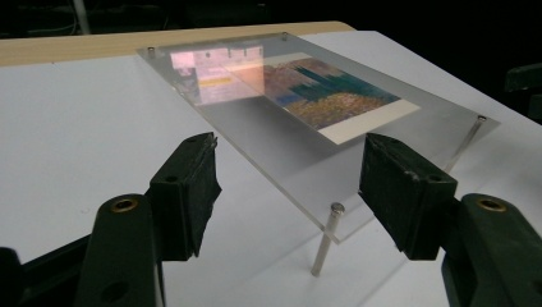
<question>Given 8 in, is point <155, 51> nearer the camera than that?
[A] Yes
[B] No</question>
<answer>B</answer>
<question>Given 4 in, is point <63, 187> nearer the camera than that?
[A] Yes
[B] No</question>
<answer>B</answer>
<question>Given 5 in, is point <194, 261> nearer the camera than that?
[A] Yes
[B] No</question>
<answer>B</answer>
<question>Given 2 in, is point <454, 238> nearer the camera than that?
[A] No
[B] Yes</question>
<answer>A</answer>
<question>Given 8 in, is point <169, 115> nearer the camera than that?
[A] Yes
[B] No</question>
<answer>B</answer>
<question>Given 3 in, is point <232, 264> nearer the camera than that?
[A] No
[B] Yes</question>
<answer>A</answer>
